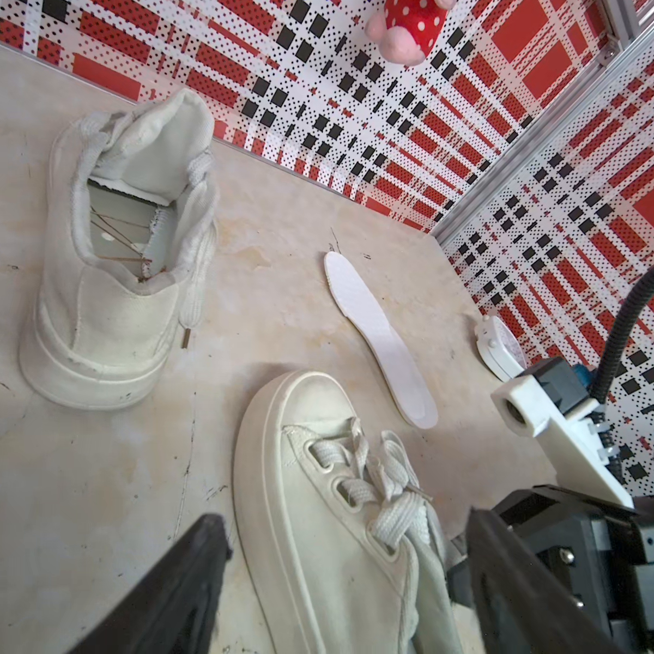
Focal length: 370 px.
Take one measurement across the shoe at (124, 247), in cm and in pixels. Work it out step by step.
Real span ≈ 18.0 cm
Edge pixels: (98, 409), (149, 103)
Span in the image = sqrt((149 - 98)^2 + (409 - 103)^2) = 310 px
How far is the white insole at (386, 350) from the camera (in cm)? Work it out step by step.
Real span ≈ 23.7 cm
Edge pixels: (329, 252), (431, 426)
Span in the image = sqrt((431 - 329)^2 + (426 - 252)^2) = 202 px
Distance = focal length * real span / span in the image = 370 * 23.7 / 202 = 43.4 cm
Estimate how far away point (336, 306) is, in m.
0.447
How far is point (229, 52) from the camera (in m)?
0.471
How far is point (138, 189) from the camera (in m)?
0.299
